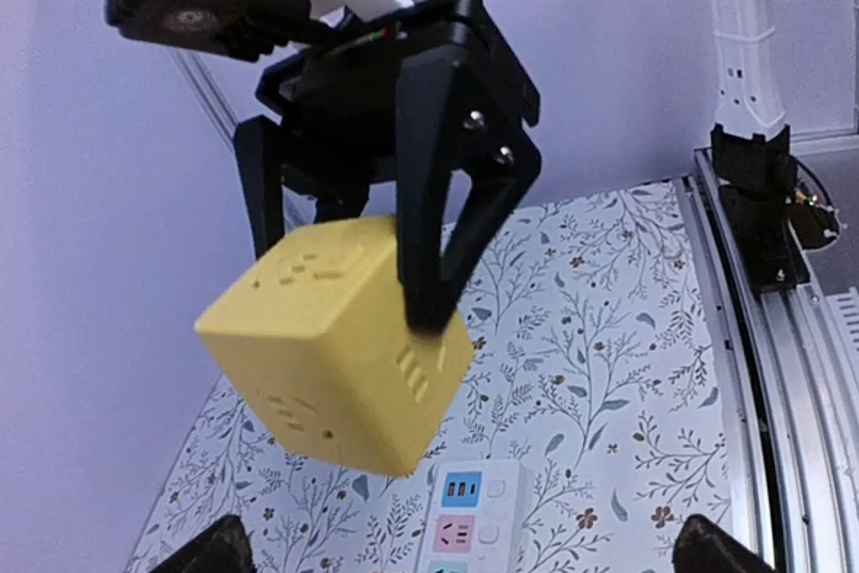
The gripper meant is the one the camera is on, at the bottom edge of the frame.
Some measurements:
Does the end effector have to travel left to line up with the cube near (311, 339)? Yes or no?
yes

How far vertically does the cube near (311, 339) sit from the gripper's forward line, in the gripper's own frame?
up 0.028 metres

What depth does the camera see the cube near (311, 339) at?
0.117 metres

